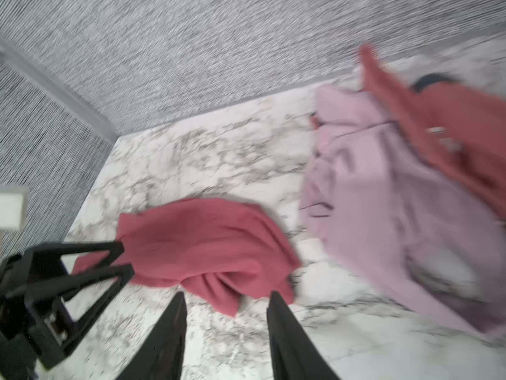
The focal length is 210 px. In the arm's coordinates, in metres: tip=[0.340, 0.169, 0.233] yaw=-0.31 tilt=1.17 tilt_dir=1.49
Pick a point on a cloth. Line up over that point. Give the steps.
Cloth: pixel (206, 243)
Going straight down, the gripper lands at: (314, 334)
Gap right in the picture ≈ -0.136 m
Gap up in the picture ≈ 0.118 m
Picture right, in the arm's axes = (cos(yaw), sin(yaw)) = (cos(-0.31), sin(-0.31)) = (0.952, -0.305)
Picture up, in the arm's axes = (-sin(yaw), cos(yaw)) = (0.305, 0.952)
Move = gap right * picture right + gap up * picture up = -0.136 * (0.952, -0.305) + 0.118 * (0.305, 0.952) = (-0.093, 0.154) m
New position = tip + move = (0.340, 0.169) + (-0.093, 0.154) = (0.247, 0.323) m
Distance to move = sqrt((-0.093)^2 + 0.154^2) = 0.180 m
Lined up before the move (within 0.02 m)? 0.180 >= 0.02, so no
